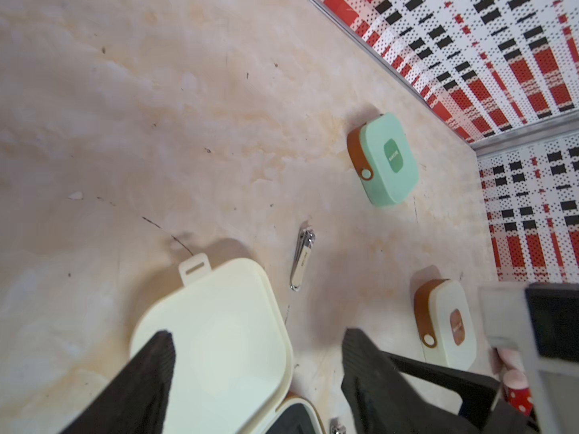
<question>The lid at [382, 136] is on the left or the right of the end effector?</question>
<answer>Hmm, right.</answer>
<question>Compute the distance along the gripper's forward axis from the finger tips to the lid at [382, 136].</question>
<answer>282 mm in the pointing direction.</answer>
